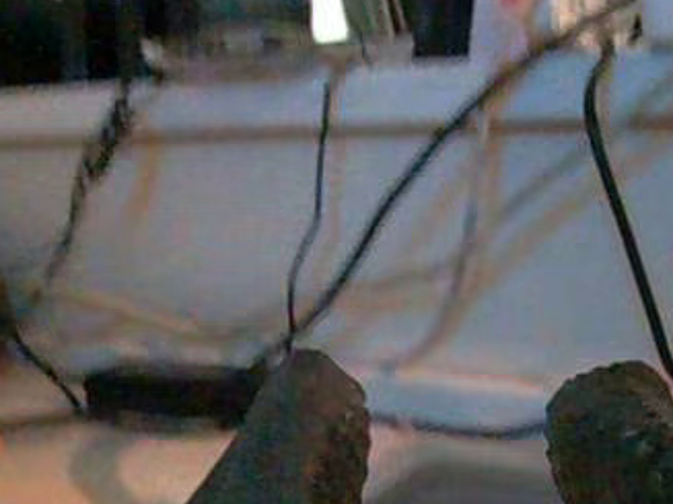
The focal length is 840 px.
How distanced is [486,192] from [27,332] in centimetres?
41.0

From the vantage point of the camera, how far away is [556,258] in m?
0.473

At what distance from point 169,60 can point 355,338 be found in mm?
216

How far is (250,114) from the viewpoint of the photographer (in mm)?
572

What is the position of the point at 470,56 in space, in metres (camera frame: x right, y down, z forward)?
(0.089, -0.128, 0.556)

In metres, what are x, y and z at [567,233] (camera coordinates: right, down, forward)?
(0.133, -0.010, 0.468)

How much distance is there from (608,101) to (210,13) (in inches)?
13.52

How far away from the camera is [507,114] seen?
18.84 inches

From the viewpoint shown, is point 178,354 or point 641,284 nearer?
point 641,284

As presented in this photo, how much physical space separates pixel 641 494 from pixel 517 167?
42.1cm

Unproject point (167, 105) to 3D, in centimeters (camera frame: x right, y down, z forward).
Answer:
(-11.8, -10.1, 60.6)

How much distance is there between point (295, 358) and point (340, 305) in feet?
1.464

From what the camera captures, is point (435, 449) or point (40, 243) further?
point (40, 243)

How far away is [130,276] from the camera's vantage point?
2.108 ft

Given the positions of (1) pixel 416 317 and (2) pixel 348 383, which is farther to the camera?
(1) pixel 416 317

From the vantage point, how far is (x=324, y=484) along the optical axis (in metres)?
0.075

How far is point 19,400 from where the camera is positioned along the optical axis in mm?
619

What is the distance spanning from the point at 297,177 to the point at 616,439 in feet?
1.596

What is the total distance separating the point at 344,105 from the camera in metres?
0.535

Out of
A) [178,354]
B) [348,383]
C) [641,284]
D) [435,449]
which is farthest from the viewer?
[178,354]

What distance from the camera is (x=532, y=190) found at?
47.6 centimetres

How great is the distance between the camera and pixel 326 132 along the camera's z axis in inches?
21.44

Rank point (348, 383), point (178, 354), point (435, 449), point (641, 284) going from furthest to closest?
point (178, 354), point (435, 449), point (641, 284), point (348, 383)
